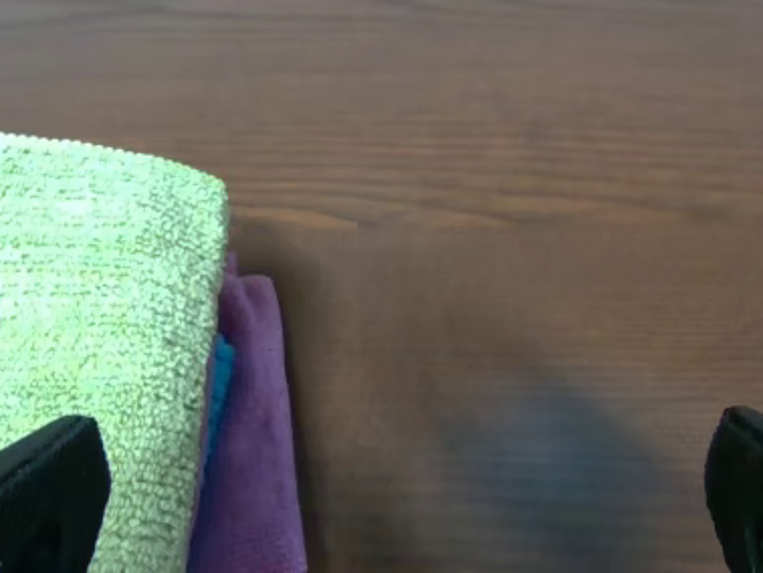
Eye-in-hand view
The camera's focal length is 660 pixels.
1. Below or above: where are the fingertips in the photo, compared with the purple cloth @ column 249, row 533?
Above.
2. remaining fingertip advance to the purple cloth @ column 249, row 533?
6.2 cm.
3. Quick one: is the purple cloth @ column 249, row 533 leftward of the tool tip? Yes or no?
Yes.
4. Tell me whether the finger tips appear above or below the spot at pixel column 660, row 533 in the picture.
Above.
